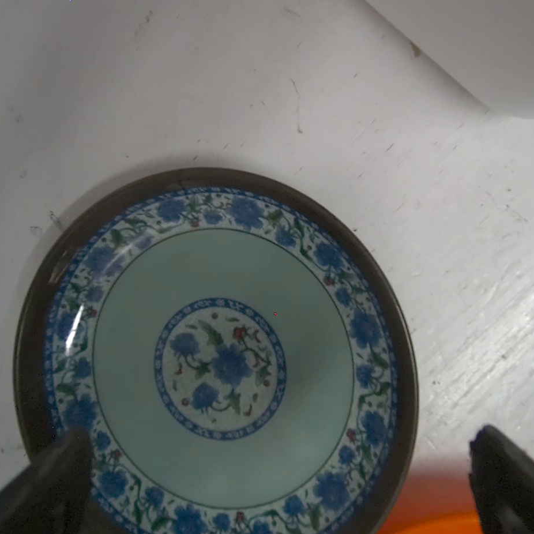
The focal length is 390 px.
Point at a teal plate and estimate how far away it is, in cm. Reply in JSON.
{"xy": [214, 335], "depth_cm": 15.5}
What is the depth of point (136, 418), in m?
0.160
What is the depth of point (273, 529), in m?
0.152
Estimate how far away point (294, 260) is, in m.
0.147
